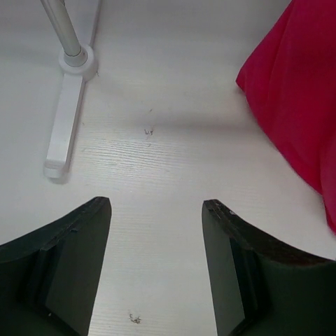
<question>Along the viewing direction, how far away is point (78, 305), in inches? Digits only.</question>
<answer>3.8</answer>
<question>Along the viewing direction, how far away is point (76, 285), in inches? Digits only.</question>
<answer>3.8</answer>
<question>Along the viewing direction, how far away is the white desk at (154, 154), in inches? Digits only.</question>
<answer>16.6</answer>
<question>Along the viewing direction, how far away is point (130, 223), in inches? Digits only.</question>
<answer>15.7</answer>
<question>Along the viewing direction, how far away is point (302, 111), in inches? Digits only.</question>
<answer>13.2</answer>
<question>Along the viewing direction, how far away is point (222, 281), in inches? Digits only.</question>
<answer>3.9</answer>
